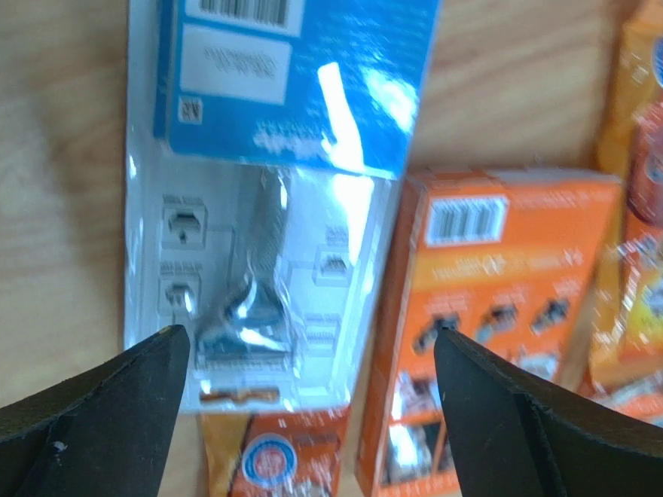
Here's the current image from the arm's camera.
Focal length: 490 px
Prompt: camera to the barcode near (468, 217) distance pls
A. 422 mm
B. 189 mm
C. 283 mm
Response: B.

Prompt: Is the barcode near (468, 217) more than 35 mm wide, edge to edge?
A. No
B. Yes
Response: A.

